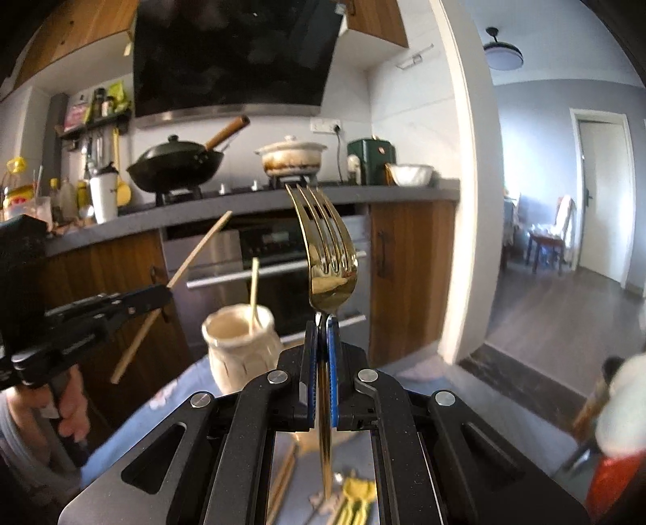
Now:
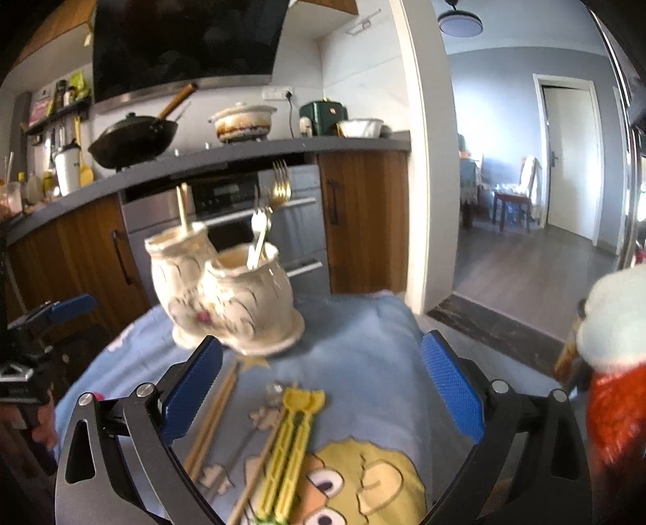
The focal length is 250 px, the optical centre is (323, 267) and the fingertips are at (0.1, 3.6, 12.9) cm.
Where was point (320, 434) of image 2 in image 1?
[375, 520]
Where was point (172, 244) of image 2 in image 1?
[238, 343]
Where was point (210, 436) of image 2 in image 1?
[273, 516]
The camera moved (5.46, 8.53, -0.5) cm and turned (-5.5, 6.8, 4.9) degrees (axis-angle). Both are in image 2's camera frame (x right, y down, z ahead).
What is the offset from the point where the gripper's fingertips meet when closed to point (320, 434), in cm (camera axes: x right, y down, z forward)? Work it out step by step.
Match in image 1: (375, 520)
Lens distortion: too large to triangulate
Depth by eye ~ 17.9 cm
Right of the camera ~ -0.3 cm
Down from the camera ~ 14.4 cm
Offset = (right, down, depth) - fingertips = (-0.3, 14.4, 17.9) - (0.1, 3.6, 12.9) = (-0.4, 10.8, 5.0) cm
Between the fingers? no
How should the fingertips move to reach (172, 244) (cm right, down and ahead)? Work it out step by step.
Match in image 1: (238, 343)
Lens distortion: too large to triangulate
Depth by eye ~ 22.6 cm
Right of the camera ~ -15.8 cm
Down from the camera ~ -2.4 cm
Offset = (right, down, depth) - fingertips = (-15.8, -2.4, 22.6) - (0.1, 3.6, 12.9) = (-15.9, -6.0, 9.7) cm
Between the fingers? no
